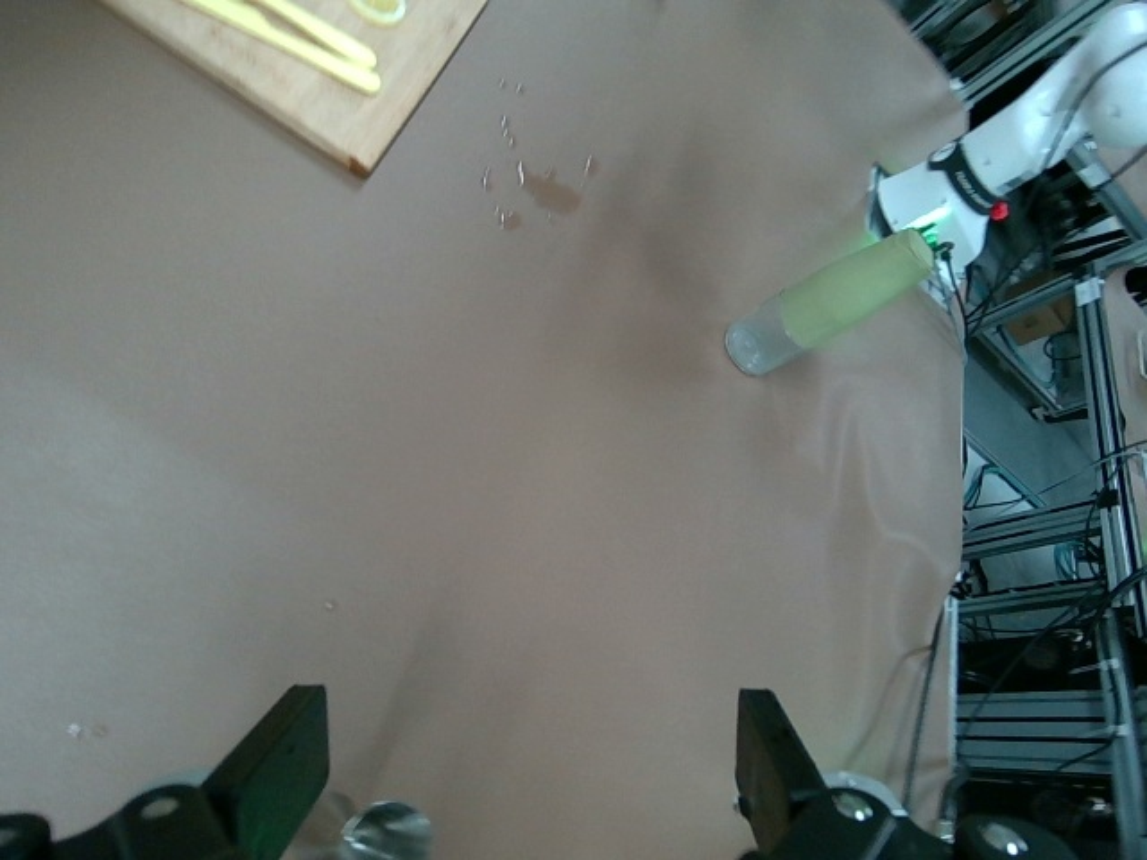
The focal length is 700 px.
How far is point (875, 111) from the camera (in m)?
1.266
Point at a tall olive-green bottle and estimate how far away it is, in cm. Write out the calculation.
Position in the image: (834, 305)
Opposite edges: (727, 354), (930, 251)
Apparent size = √((930 − 727)² + (354 − 251)²) = 228 px
Actual size ≈ 23.4 cm
Depth = focal length × actual size ÷ apparent size = 700 × 23.4 ÷ 228 = 71.8 cm
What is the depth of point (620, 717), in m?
0.579
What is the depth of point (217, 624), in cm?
43.9
